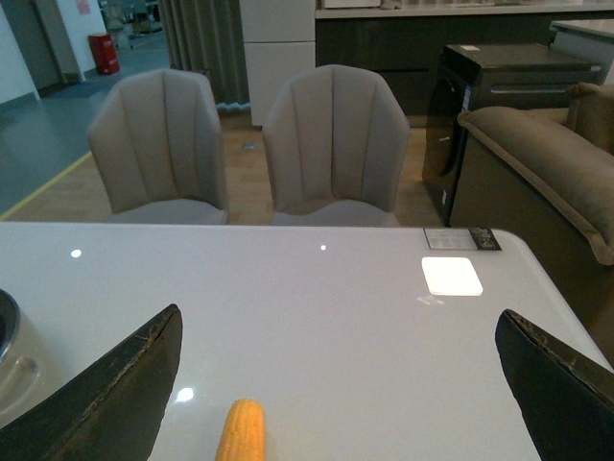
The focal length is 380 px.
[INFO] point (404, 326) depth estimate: 57 cm
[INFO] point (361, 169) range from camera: 123 cm
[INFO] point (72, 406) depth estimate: 7 cm
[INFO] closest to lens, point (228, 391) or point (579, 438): point (579, 438)
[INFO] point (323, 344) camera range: 54 cm
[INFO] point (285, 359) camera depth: 52 cm
